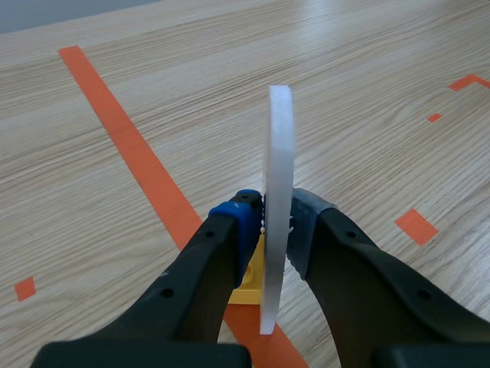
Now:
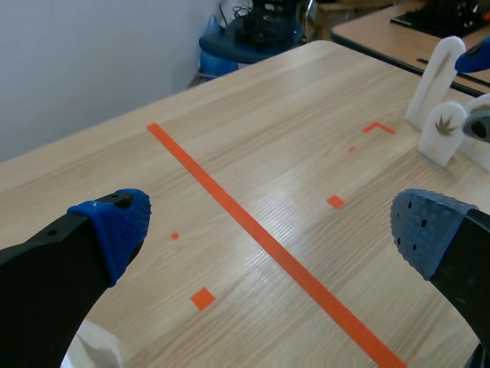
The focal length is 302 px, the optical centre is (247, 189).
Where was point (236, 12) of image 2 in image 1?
out of view
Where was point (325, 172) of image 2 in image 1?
[389, 158]
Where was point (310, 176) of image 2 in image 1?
[358, 164]
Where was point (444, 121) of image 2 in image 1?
out of view
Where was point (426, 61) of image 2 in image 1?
out of view
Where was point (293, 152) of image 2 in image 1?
[323, 113]
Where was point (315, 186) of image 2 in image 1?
[369, 186]
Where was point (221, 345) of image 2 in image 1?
out of view
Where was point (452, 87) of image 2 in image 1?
out of view
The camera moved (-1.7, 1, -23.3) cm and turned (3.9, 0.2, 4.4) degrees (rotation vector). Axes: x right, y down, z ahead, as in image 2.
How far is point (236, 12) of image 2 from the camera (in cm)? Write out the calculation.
In image 1: out of view, so can't triangulate
Depth by eye ≈ 180.1 cm
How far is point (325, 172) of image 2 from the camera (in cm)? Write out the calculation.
In image 1: (389, 158)
Lens distortion: small
Corrected for the turn = (389, 158) rotated by (-3.9, -0.2, -4.4) degrees = (385, 168)
Shift in x = 385 - 325 = 60 px
Pixels from centre = 385 - 247 = 138 px
Depth = (focal length * move right - pixels from centre * move ahead) / shift = (302 * (-1.7) - 138 * (-23.3)) / 60 = (-513.4 - (-3215.4)) / 60 = 2702 / 60 = 45.0 cm
